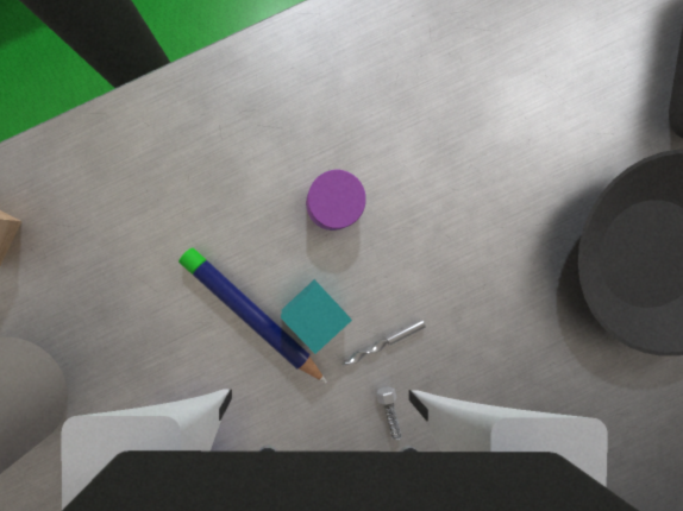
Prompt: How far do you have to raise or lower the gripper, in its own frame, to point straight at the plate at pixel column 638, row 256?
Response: Up 6.5 cm.

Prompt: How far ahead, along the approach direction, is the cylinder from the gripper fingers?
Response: 8.6 cm.

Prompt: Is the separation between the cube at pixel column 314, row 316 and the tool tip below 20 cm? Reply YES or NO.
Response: YES.

